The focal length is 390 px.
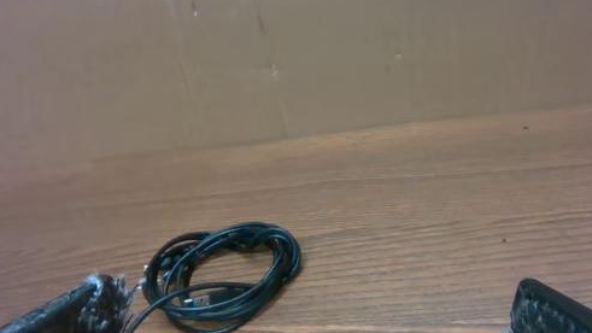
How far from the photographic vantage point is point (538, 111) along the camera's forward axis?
55.4 centimetres

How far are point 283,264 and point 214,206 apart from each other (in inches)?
7.31

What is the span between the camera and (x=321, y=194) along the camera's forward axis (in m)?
0.48

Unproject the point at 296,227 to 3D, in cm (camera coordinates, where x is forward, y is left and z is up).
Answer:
(43.7, -0.1, -6.7)

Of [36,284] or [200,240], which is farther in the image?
[36,284]

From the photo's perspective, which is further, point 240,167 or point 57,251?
point 240,167

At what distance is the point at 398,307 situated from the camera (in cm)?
31.2

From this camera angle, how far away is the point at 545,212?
0.36 metres

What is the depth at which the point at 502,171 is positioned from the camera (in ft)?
1.45

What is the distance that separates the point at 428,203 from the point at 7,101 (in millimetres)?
755

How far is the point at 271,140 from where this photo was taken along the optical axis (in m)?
0.67

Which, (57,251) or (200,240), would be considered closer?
(200,240)

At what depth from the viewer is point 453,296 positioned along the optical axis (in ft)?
1.01

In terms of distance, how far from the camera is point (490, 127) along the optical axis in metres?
0.55

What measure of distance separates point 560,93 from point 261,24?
45.7cm

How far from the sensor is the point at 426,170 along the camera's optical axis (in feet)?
1.57

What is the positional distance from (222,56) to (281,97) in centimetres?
11.2

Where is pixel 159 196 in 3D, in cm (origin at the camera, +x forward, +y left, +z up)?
(57.5, 19.4, -4.2)

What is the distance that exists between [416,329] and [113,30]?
61.3 cm

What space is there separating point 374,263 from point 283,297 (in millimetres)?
87

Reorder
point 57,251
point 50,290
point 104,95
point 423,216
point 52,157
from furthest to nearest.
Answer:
point 52,157
point 104,95
point 57,251
point 50,290
point 423,216

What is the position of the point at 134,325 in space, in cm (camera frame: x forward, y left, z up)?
(35.0, 13.9, -13.7)

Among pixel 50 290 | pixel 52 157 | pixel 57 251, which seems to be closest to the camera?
pixel 50 290
